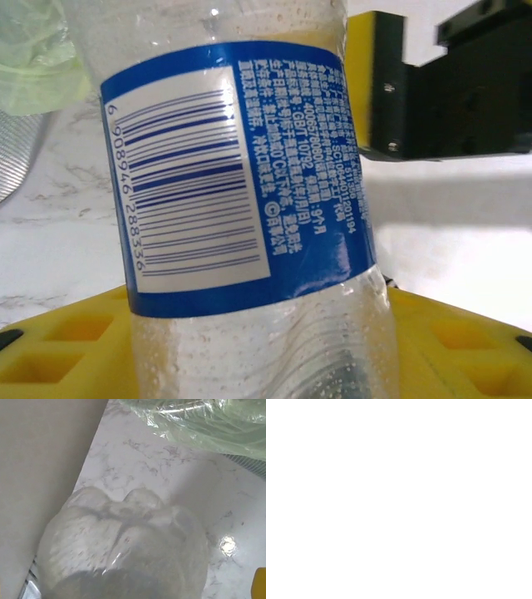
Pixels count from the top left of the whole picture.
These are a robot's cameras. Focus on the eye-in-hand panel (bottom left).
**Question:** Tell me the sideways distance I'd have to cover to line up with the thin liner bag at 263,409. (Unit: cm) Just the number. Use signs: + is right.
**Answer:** +6.2

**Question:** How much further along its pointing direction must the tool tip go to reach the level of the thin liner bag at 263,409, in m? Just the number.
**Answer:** 0.056

